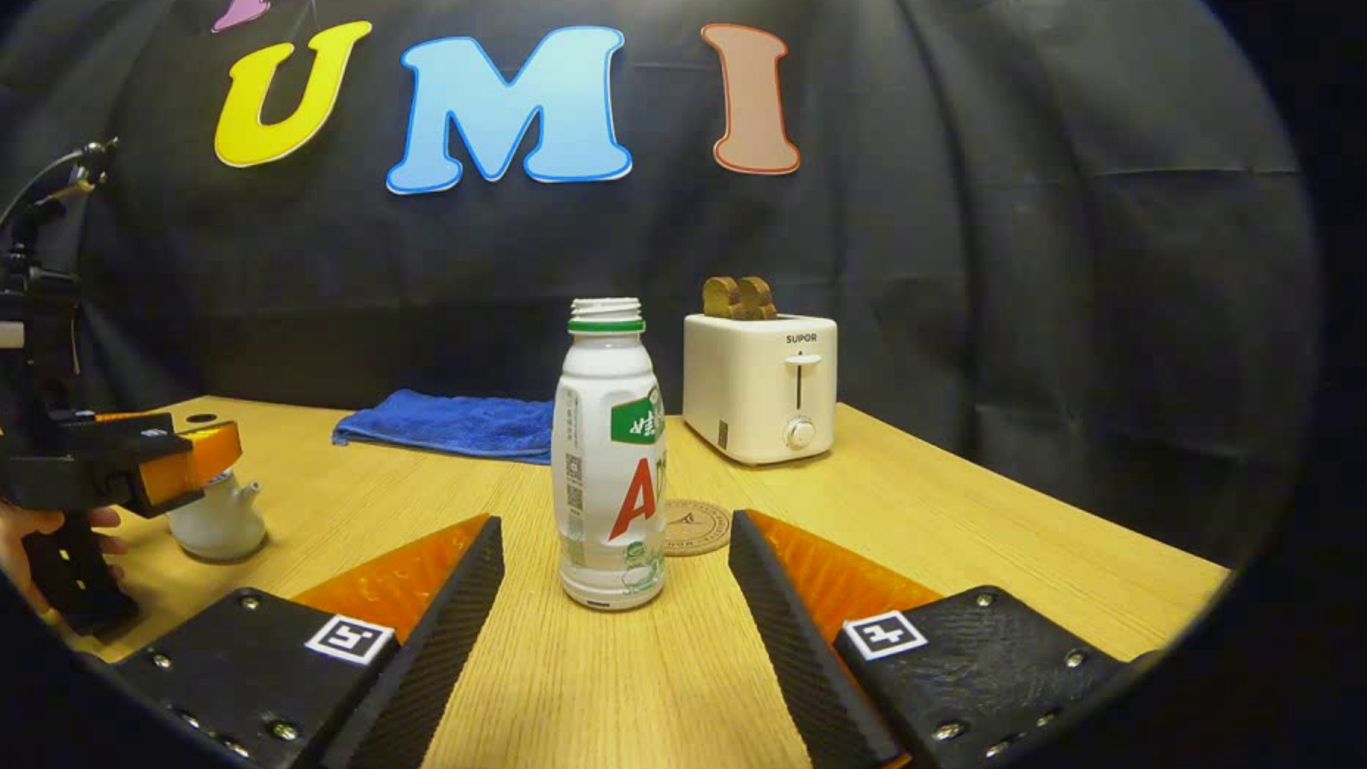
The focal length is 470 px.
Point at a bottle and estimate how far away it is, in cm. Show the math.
Pixel: (607, 405)
Edges: (553, 453), (665, 453)
Apparent span = 665 − 553 = 112 px
Physical span ≈ 5.8 cm
Distance from the camera = focal length × physical span ÷ apparent span = 470 × 5.8 ÷ 112 = 24.3 cm
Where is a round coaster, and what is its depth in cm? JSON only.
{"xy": [693, 519], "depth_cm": 34.5}
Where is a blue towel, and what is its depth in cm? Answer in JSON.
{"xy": [489, 427], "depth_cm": 50.5}
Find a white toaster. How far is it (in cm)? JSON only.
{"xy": [759, 364], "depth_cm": 43.4}
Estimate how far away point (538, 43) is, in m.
0.608
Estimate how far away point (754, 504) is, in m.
0.365
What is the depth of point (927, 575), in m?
0.218
